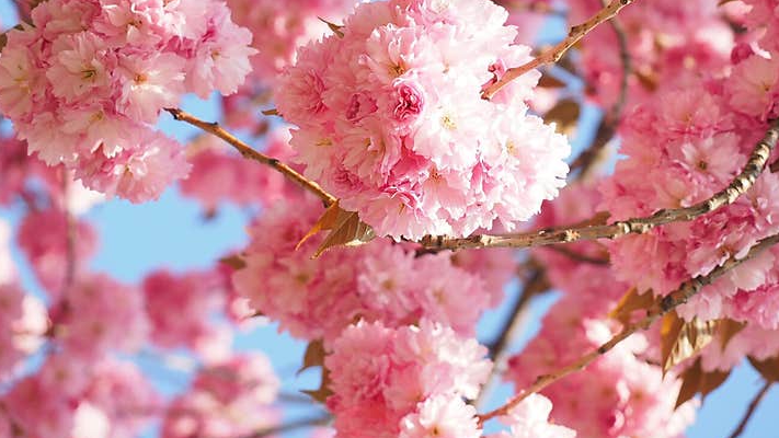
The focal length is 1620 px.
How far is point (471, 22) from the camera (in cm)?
64.8
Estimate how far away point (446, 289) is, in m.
0.84
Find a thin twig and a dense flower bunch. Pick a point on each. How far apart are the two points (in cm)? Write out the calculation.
Thin twig: at (707, 277), depth: about 71.6 cm
Dense flower bunch: at (423, 115), depth: about 62.3 cm
Gap in the image plane: about 14.3 cm
Depth gap = 71.6 - 62.3 = 9.3 cm
Total distance = sqrt(gap in the image plane^2 + depth gap^2) = sqrt(14.3^2 + 9.3^2) = 17.1 cm
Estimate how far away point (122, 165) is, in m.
0.70
